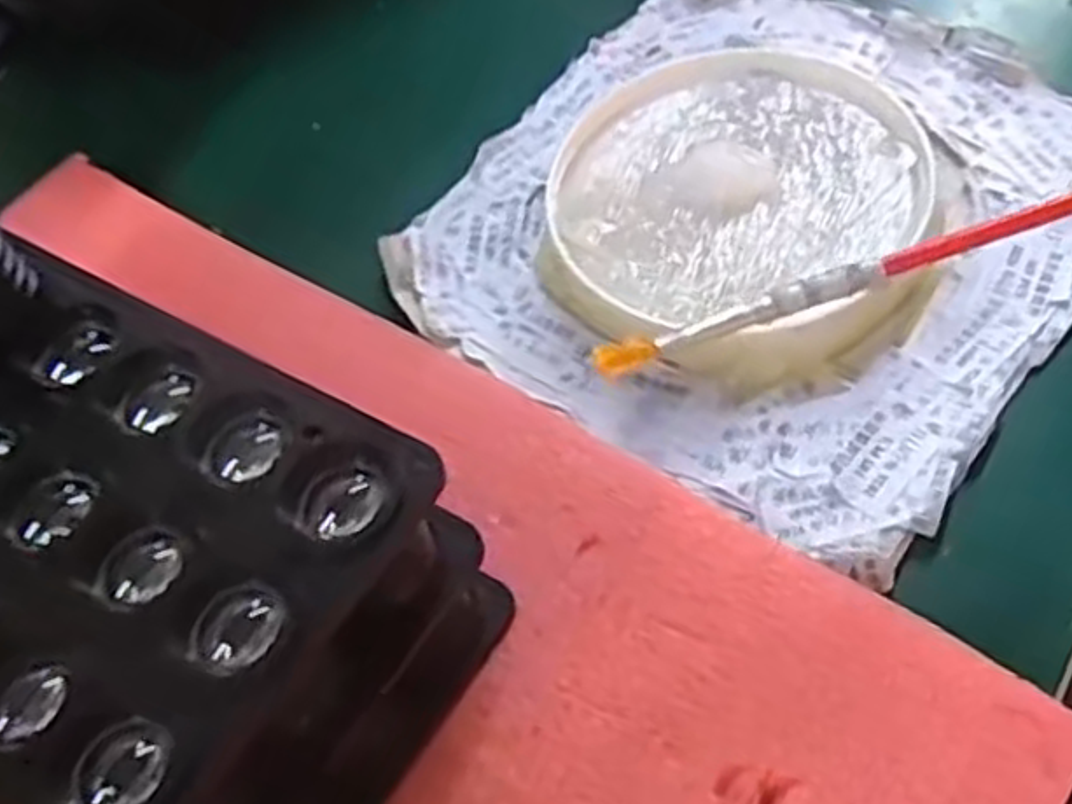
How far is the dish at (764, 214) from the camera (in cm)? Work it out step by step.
Opposite edges: (543, 219), (946, 219)
Physical span ≈ 12.7 cm
Span in pixels = 946 - 543 = 403 px
Focal length ≈ 1090 px
Depth = focal length * physical span / span in pixels = 1090 * 12.7 / 403 = 34.3 cm
